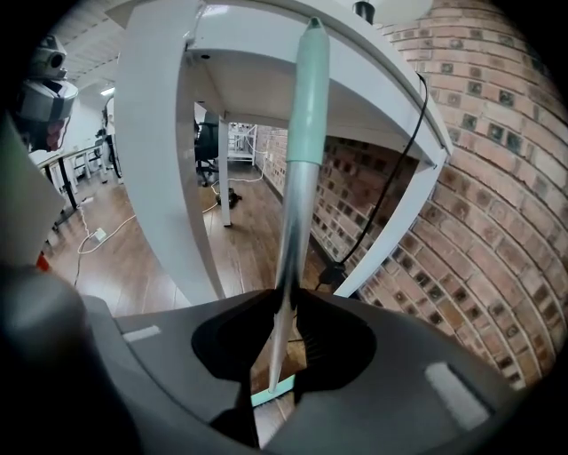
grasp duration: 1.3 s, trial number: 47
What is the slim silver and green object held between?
The gripper's two black fingertips

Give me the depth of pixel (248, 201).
Pixel (248, 201) lies at roughly 51.4 inches from the camera.

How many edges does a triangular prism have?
A triangular prism has nine edges.

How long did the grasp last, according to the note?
The grasp lasted 1.3 s.

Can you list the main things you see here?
I see a silver and pale green pen-like object, a gripper, a white table, a brick wall, a wooden floor, some cables and a dark office chair.

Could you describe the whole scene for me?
A dark gripper holds a slim silver and pale green object upright in front of a white table. Behind it are a brick wall and a wood-look floor with cables on it. Further back, the room looks like a workspace, with a dark chair and more tables.

